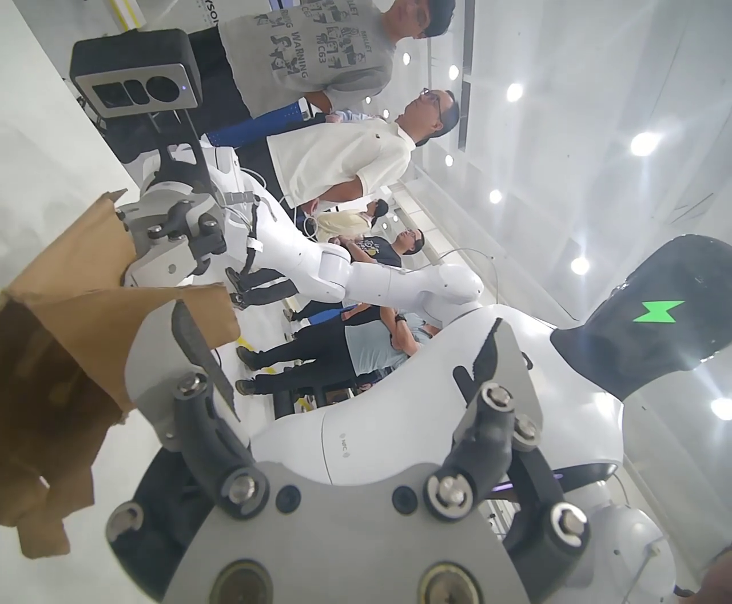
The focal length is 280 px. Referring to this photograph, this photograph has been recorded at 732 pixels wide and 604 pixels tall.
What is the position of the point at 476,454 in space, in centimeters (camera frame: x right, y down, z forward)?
(3.0, 3.5, 6.4)

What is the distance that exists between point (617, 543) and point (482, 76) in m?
4.273

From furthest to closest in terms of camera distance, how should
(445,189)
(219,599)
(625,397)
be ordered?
(445,189), (625,397), (219,599)

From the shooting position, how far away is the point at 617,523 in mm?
290

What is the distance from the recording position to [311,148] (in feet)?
3.742

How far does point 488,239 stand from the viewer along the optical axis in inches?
160.45

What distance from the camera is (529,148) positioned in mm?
2915

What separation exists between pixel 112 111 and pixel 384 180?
114.6 cm

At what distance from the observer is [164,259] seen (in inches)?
5.96

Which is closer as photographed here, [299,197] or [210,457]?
[210,457]

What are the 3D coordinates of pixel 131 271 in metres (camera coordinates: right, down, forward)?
(-0.112, -0.018, 0.136)

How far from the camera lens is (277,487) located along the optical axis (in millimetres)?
60

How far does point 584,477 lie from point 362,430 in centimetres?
30.9

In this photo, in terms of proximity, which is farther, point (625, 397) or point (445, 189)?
point (445, 189)

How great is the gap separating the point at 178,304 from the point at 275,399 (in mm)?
2565

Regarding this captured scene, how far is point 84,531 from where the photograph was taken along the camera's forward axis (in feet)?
0.759

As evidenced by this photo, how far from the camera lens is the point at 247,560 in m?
0.049

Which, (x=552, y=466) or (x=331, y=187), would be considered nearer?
(x=552, y=466)

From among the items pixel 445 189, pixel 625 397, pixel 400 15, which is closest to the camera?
pixel 625 397

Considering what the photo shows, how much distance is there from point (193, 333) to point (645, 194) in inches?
130.91

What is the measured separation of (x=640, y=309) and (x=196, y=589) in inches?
21.62

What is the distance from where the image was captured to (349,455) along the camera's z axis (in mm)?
446

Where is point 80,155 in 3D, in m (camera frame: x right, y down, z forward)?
(-0.402, -0.227, 0.375)
